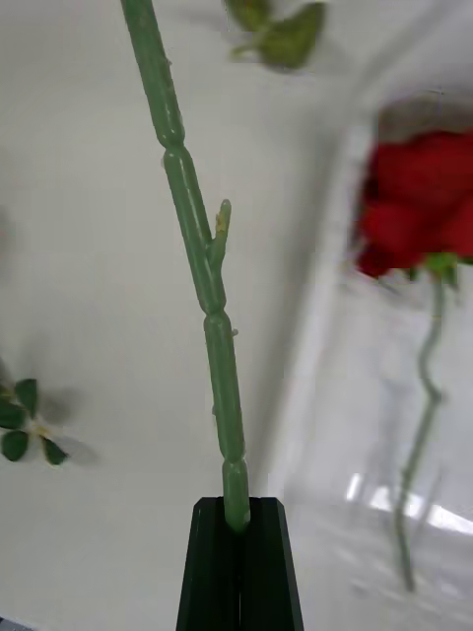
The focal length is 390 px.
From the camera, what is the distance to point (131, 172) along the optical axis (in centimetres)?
28.7

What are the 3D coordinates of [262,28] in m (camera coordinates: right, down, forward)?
(0.019, -0.181, 0.240)

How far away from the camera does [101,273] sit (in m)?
0.307

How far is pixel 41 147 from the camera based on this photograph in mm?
299

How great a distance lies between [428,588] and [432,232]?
0.871 feet

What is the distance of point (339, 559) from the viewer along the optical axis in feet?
0.991

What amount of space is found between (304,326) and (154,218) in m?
0.137

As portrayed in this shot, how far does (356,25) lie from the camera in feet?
0.776

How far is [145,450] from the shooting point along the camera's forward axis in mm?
329

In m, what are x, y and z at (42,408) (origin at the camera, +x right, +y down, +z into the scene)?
(-0.168, 0.082, 0.343)

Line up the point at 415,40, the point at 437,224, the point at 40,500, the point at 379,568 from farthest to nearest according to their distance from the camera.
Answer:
the point at 40,500 → the point at 379,568 → the point at 415,40 → the point at 437,224

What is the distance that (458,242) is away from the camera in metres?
0.184

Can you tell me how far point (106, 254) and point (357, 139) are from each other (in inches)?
7.82

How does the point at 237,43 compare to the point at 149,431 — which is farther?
the point at 149,431

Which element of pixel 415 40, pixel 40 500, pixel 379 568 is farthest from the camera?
pixel 40 500

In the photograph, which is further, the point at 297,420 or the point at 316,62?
the point at 297,420

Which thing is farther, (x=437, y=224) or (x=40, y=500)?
(x=40, y=500)

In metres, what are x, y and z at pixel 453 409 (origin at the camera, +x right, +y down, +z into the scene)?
(0.150, 0.062, 0.259)

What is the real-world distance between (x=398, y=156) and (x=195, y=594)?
0.210 metres

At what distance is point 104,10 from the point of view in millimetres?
270

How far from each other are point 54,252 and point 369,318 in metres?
0.248

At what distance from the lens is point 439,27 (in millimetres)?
229

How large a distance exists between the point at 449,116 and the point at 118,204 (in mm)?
226
